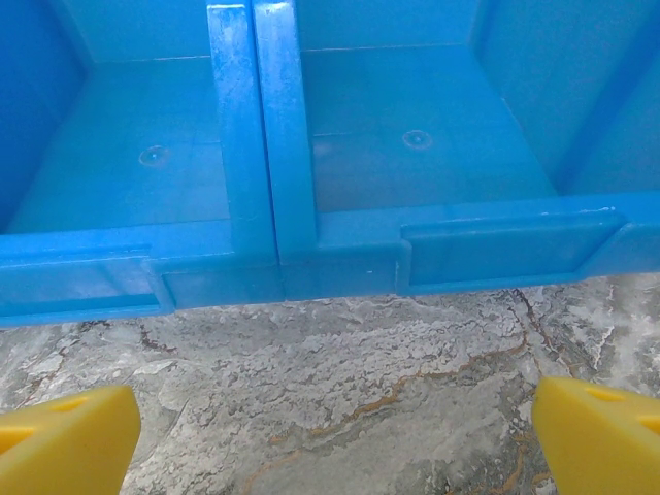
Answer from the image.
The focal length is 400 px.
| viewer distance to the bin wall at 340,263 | 123 millimeters. |
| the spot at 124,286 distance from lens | 126 millimeters. |
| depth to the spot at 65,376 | 155 millimeters. |
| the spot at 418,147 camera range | 233 millimeters. |
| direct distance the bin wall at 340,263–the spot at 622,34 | 149 millimeters. |
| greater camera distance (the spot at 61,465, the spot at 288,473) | The spot at 288,473. |
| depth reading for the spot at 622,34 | 159 millimeters. |
